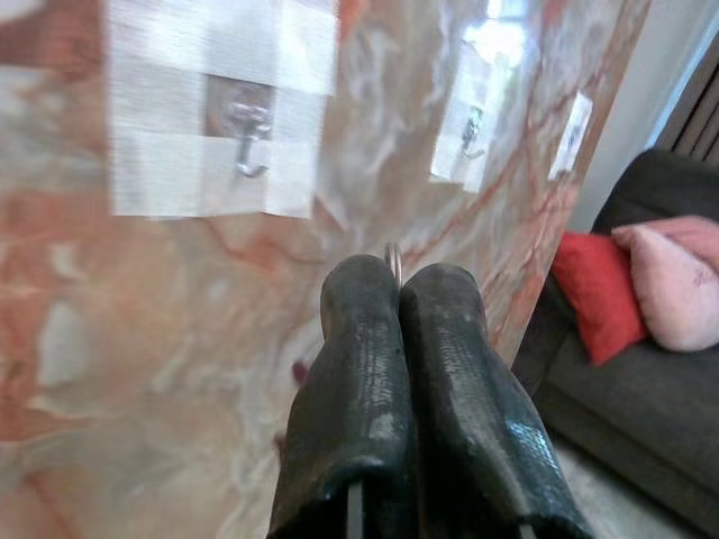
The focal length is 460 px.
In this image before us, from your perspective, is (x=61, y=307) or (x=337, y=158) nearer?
(x=61, y=307)

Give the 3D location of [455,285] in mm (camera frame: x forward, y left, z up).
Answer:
(92, -18, -4)

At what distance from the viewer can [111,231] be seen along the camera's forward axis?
0.546 feet

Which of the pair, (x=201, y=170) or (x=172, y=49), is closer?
(x=172, y=49)

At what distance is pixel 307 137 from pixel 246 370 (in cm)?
13.2

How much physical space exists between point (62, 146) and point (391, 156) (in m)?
0.182

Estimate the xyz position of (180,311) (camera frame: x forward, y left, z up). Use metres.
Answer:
(0.205, 0.084, -0.020)

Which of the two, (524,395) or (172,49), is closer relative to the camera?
(524,395)

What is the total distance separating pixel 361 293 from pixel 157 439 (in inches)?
7.42

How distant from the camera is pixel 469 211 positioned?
40.5cm

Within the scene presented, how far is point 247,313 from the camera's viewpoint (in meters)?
0.238

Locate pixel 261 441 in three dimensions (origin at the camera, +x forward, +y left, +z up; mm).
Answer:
(293, 68, -114)

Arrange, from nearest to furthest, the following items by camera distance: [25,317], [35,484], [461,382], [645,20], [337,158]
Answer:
1. [461,382]
2. [25,317]
3. [35,484]
4. [337,158]
5. [645,20]

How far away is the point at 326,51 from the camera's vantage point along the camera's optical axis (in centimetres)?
21.0

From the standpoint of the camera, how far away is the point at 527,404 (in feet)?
0.209

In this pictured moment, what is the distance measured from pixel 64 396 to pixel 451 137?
28.0 centimetres

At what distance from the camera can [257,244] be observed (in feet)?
0.736

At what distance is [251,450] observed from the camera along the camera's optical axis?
288 mm

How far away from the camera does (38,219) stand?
147mm

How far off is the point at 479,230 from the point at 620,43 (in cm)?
36.6

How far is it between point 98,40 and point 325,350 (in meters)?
0.133

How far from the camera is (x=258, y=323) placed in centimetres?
24.8

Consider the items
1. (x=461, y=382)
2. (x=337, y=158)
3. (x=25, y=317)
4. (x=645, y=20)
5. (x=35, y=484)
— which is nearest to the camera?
(x=461, y=382)
